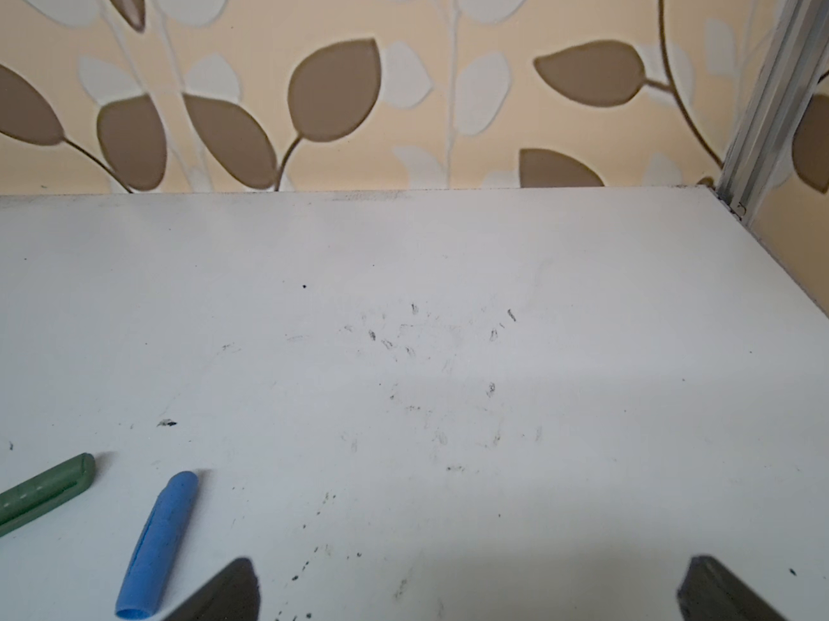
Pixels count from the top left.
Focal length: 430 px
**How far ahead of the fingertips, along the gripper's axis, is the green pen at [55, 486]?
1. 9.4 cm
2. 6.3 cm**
1.

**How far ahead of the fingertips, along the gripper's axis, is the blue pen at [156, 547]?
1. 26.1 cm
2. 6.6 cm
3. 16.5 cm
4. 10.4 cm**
2.

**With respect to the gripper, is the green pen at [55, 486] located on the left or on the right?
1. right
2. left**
2.

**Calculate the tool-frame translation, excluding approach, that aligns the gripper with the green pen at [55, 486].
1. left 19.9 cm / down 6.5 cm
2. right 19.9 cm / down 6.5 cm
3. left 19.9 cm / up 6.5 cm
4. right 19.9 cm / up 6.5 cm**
1.

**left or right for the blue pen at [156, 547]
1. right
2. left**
2.

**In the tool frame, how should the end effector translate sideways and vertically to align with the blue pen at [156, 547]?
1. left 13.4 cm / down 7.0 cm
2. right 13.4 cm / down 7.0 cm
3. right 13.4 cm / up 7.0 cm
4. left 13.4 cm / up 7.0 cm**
1.

